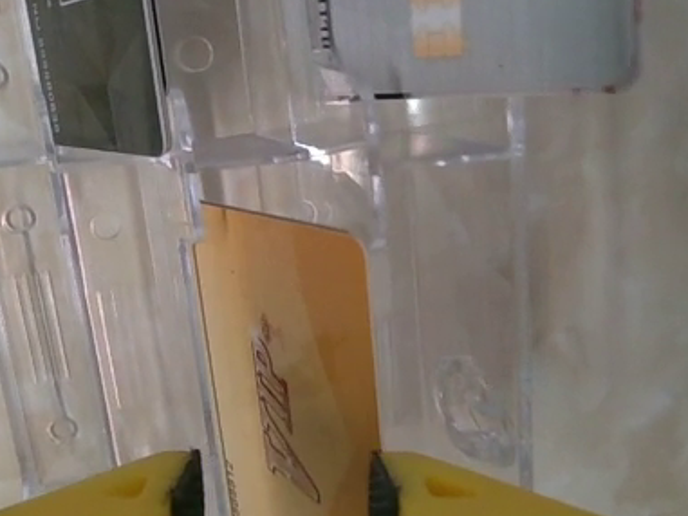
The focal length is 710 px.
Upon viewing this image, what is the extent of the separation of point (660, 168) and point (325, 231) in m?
0.157

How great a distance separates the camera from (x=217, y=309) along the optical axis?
0.433 feet

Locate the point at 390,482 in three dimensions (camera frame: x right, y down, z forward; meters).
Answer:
(0.005, 0.025, 0.082)

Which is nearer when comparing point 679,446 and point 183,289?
point 183,289

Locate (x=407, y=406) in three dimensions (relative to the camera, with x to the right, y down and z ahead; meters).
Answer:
(0.019, 0.046, 0.224)

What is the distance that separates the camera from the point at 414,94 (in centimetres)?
10.6

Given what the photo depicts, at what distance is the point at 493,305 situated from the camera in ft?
0.731

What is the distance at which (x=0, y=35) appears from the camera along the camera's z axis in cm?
16.6

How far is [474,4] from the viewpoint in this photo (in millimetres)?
95

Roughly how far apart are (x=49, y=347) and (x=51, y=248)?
0.092 ft

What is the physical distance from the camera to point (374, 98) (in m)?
0.111

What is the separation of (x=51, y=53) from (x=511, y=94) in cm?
8.9

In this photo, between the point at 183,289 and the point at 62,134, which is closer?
the point at 62,134

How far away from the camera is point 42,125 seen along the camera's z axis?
0.174m

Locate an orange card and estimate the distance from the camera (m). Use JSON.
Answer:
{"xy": [284, 356], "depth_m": 0.120}

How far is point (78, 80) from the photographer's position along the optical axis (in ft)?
0.418

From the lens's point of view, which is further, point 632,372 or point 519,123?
point 632,372

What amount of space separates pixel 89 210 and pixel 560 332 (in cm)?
14.8
